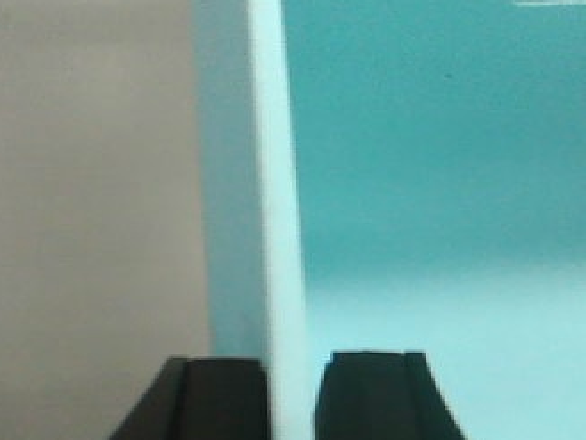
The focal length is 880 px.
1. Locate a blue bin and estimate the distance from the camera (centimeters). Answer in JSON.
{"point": [570, 214], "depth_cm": 22.7}
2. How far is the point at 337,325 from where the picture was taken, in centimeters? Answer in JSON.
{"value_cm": 22.1}
